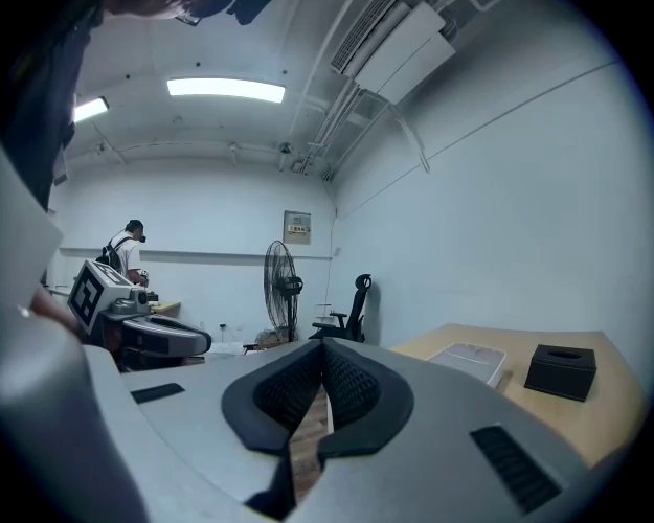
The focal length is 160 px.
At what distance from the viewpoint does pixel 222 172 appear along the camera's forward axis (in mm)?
2071

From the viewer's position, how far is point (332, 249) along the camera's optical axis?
2.665 m

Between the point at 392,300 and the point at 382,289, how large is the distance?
190 mm

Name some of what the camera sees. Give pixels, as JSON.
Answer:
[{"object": "white box", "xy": [472, 359]}]

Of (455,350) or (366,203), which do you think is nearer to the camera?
(455,350)

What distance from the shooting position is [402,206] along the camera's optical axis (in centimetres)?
144.5

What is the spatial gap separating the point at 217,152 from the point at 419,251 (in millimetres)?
3144

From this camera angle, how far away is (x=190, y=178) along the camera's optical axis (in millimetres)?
1854

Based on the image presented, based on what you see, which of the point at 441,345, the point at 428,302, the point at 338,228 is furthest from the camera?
the point at 338,228

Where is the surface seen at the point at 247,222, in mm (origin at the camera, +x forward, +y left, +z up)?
(2180, 1188, 586)

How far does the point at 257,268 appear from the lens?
2217 mm

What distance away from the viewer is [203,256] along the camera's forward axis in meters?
1.915

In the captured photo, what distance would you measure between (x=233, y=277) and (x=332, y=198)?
2.121m

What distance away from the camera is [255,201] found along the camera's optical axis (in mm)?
2257

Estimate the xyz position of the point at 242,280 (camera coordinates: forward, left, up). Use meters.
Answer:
(2.112, 1.221, -0.282)

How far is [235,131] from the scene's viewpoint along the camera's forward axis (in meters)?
1.734

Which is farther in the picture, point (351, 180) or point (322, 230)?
point (322, 230)

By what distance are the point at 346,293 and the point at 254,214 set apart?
183.4 centimetres
